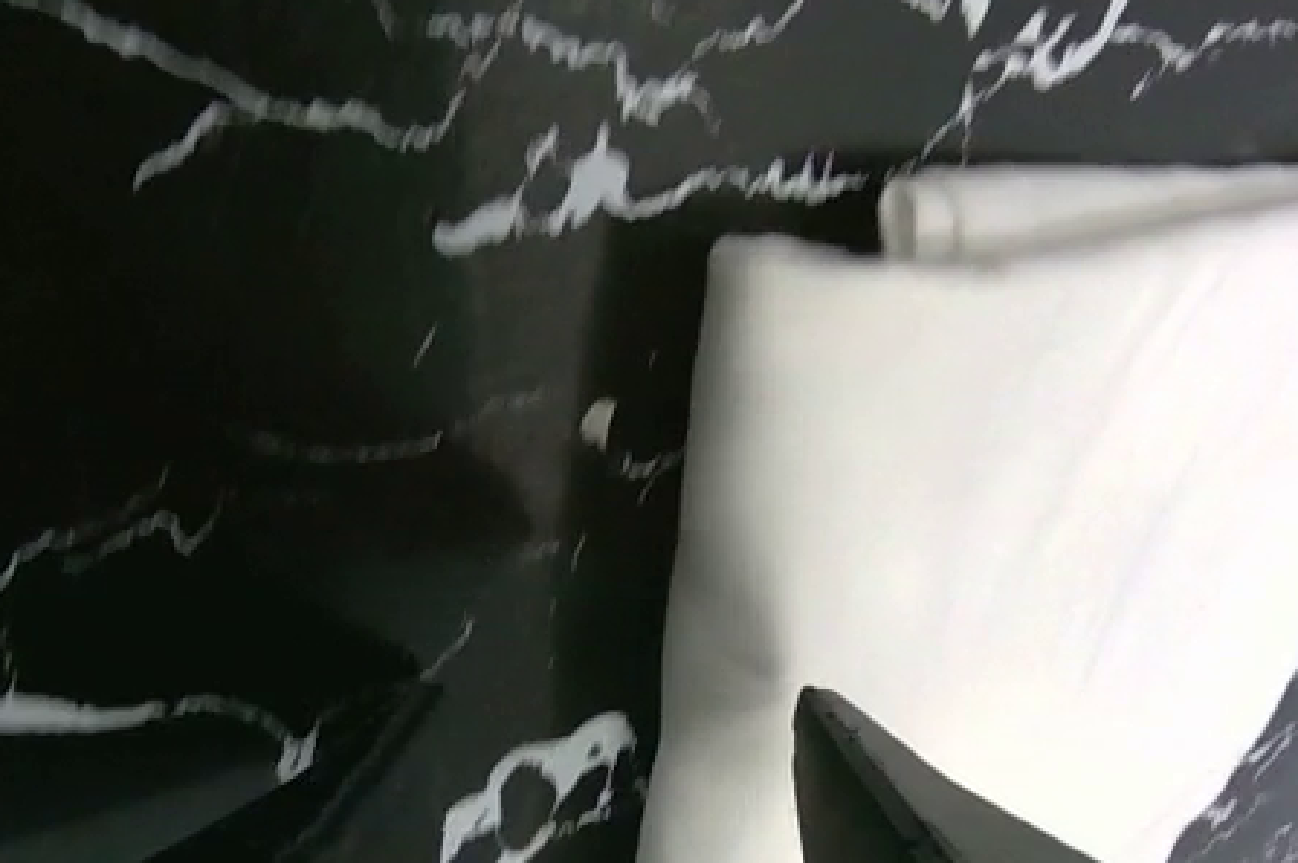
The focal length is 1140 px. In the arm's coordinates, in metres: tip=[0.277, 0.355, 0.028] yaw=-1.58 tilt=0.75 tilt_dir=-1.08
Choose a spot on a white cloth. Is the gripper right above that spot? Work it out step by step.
White cloth: pixel (1032, 473)
Spot straight below the gripper: (534, 652)
Gap right in the image ≈ 0.080 m
Gap up in the image ≈ 0.012 m
Image right, in the arm's axes = (cos(yaw), sin(yaw)) = (cos(-1.58), sin(-1.58)) = (-0.009, -1.000)
Image up, in the arm's axes = (-sin(yaw), cos(yaw)) = (1.000, -0.009)
Move = gap right · image right + gap up · image up = 0.080 · (-0.009, -1.000) + 0.012 · (1.000, -0.009) = (0.011, -0.080) m
New position = tip + move = (0.277, 0.355) + (0.011, -0.080) = (0.288, 0.275) m
Length of the move = √(0.011² + (-0.080)²) = 0.081 m
Lined up (within 0.02 m)? 0.081 ≥ 0.02, so no
